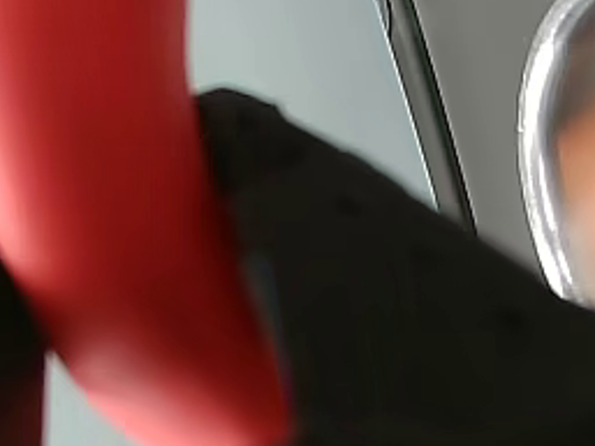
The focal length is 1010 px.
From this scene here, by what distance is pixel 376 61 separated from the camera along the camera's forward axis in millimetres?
581

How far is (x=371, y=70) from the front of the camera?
58.2 centimetres

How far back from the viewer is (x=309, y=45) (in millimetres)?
563

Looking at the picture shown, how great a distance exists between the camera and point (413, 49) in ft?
1.884

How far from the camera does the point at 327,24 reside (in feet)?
1.852
